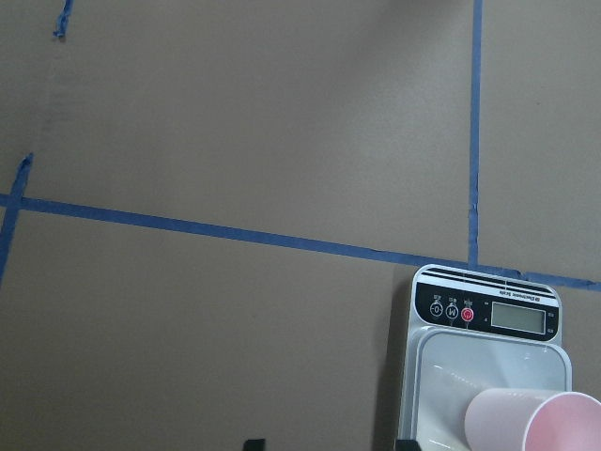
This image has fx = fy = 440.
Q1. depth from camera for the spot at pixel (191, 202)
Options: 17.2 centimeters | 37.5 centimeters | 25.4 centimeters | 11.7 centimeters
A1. 37.5 centimeters

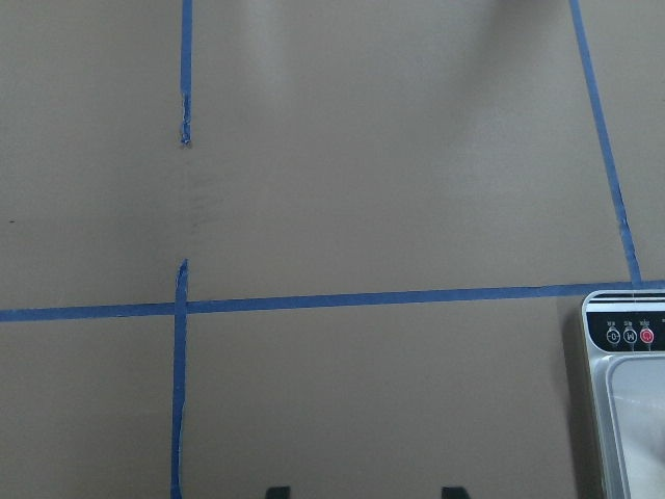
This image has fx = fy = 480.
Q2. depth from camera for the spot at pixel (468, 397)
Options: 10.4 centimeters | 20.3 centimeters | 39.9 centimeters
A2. 39.9 centimeters

